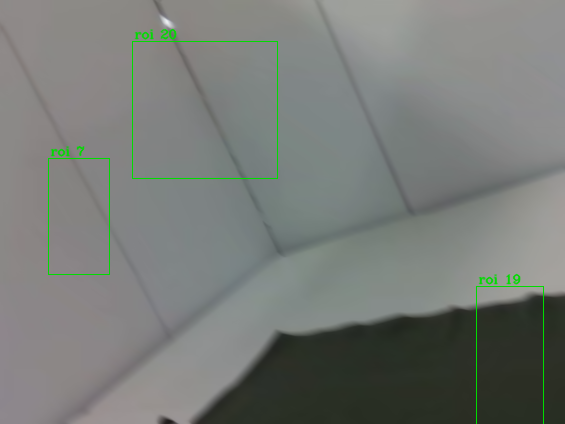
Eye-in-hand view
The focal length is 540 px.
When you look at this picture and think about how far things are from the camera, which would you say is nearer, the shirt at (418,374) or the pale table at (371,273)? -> the shirt
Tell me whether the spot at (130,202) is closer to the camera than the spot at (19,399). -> nope
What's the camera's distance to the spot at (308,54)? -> 1.110 m
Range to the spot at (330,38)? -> 1.068 m
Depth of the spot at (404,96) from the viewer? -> 1.024 m
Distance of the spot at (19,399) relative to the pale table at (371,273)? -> 0.593 m
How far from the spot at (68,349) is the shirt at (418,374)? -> 0.663 m
